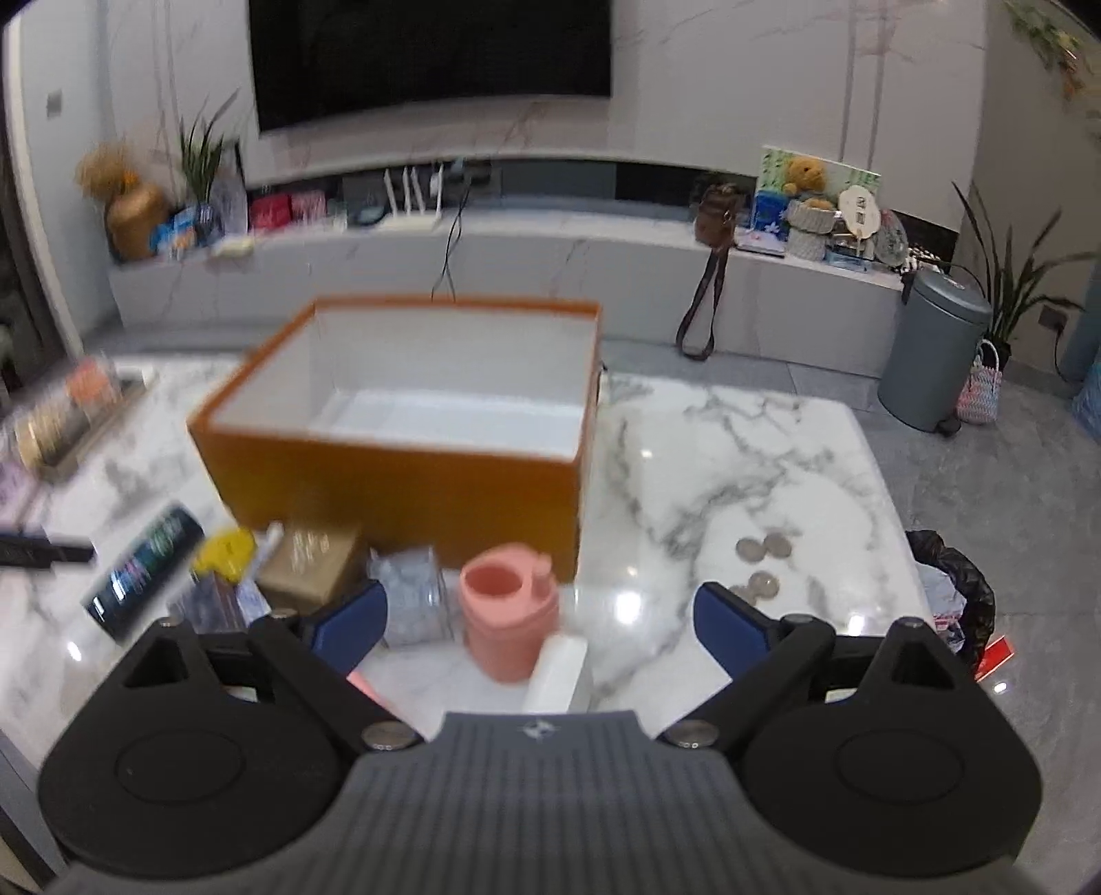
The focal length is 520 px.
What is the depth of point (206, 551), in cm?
34.7
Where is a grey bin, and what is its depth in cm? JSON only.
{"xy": [946, 315], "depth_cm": 92.9}
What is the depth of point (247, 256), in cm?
147.0
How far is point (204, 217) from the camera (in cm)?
146.3
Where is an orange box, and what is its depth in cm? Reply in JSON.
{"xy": [407, 420], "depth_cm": 49.7}
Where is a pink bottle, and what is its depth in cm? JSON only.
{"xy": [506, 588], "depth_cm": 28.5}
